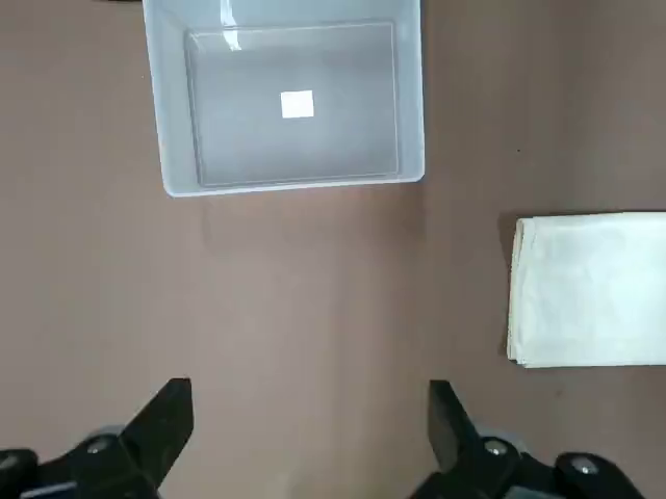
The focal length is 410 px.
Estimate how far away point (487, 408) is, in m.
0.648
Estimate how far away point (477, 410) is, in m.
0.648
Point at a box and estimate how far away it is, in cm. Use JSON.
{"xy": [286, 105], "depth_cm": 58.0}
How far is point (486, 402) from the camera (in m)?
0.647
